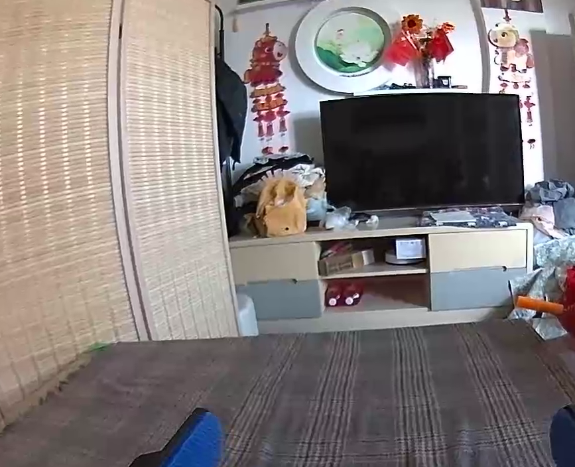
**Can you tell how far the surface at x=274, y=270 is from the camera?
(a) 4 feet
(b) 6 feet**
(b) 6 feet

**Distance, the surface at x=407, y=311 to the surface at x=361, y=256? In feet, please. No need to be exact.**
1 foot

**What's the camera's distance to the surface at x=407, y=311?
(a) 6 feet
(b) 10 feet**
(a) 6 feet

